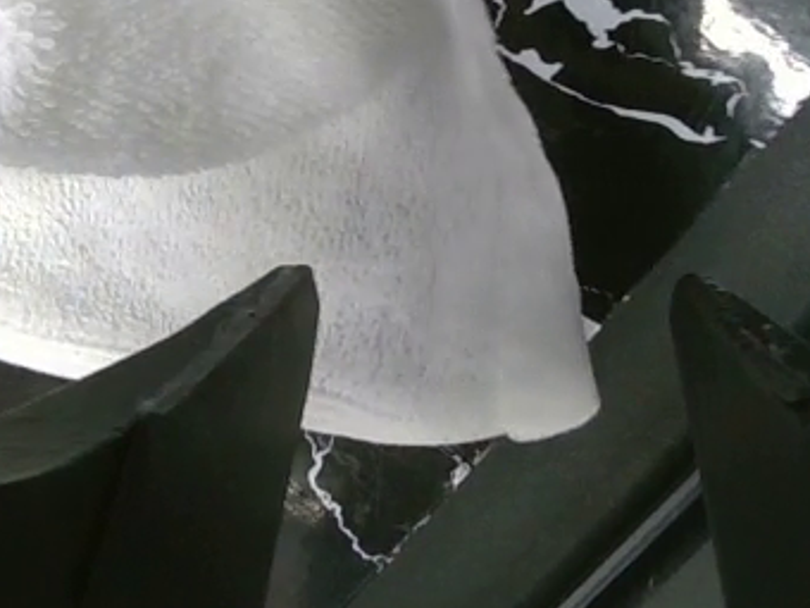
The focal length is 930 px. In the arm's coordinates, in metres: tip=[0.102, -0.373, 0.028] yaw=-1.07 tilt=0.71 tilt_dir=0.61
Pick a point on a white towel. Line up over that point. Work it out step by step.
White towel: pixel (458, 323)
Where the gripper would land: (499, 291)
Error right in the picture ≈ -0.006 m
Error up in the picture ≈ -0.006 m
Picture right, in the arm's axes = (cos(yaw), sin(yaw)) = (cos(-1.07), sin(-1.07)) = (0.480, -0.877)
Picture up, in the arm's axes = (-sin(yaw), cos(yaw)) = (0.877, 0.480)
Move = error right * picture right + error up * picture up = -0.006 * (0.480, -0.877) + (-0.006) * (0.877, 0.480) = (-0.008, 0.002) m
Target = tip + move = (0.102, -0.373) + (-0.008, 0.002) = (0.094, -0.371) m
Distance to move = sqrt((-0.008)^2 + 0.002^2) = 0.008 m
Lined up to begin with (within 0.02 m)? 0.008 < 0.02, so yes
